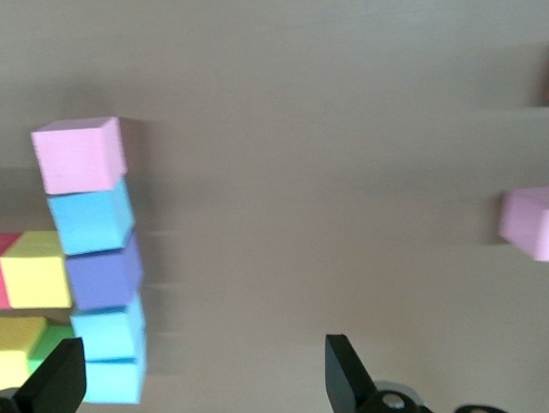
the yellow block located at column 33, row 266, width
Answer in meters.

0.064 m.

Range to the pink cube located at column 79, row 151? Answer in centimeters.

37.0 cm.

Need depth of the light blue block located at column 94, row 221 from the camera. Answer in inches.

15.6 in.

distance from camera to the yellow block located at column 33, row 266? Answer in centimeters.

41.0 cm.

